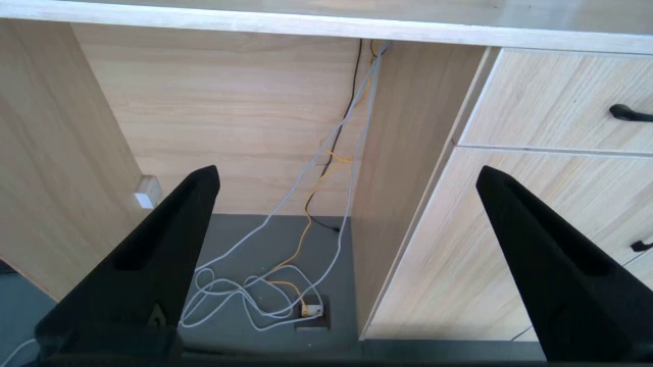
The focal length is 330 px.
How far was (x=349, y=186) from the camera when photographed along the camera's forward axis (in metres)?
1.192

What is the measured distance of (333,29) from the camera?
0.303 m

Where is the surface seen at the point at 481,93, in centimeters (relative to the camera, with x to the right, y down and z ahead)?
(15.9, -10.2, 36.2)

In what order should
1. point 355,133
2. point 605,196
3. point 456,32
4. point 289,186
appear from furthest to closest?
point 289,186 → point 355,133 → point 605,196 → point 456,32

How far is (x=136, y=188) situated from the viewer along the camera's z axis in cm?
111.1

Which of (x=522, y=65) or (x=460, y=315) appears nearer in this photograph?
(x=522, y=65)

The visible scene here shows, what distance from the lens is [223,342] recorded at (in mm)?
1041

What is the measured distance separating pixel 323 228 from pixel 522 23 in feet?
3.368

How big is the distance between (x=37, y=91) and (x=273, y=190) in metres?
0.677

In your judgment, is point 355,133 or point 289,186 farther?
point 289,186

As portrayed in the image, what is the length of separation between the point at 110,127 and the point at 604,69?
3.539 feet

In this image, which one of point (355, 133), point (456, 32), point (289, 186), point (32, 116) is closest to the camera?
point (456, 32)

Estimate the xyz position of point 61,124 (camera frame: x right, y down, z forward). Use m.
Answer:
(-0.609, -0.150, 0.786)

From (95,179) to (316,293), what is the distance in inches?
28.24

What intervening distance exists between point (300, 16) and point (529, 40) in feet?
0.682

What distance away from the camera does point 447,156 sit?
17.36 inches

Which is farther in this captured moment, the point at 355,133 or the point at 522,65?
the point at 355,133

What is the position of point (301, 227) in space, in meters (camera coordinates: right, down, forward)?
(-0.101, 0.139, 1.281)

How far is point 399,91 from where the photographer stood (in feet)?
2.206

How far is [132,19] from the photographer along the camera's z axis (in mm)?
298

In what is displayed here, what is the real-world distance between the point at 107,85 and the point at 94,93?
1.57 inches

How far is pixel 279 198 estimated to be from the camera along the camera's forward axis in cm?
124.7

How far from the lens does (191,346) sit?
1042mm
